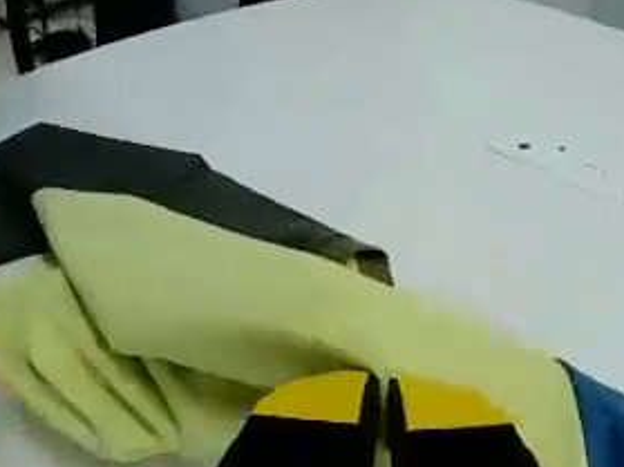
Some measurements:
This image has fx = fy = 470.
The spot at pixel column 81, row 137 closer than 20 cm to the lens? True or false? False.
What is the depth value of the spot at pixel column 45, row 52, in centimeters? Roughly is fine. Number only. 250
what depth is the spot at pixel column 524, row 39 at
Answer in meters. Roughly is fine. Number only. 0.57
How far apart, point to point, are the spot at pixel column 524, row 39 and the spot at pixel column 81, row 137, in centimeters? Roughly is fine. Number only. 57
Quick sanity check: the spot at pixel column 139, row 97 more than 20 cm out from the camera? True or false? True.
